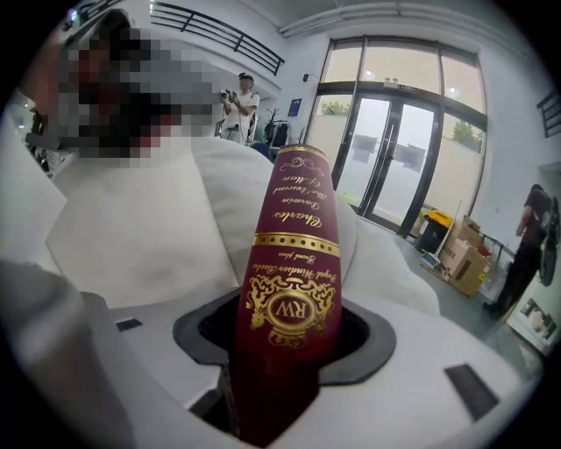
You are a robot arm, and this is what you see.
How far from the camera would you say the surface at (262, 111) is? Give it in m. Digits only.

3.08

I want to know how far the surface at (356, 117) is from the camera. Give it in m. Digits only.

1.95

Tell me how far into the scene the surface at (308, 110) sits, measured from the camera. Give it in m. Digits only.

2.35

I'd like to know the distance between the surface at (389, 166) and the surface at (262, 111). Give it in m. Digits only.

3.48

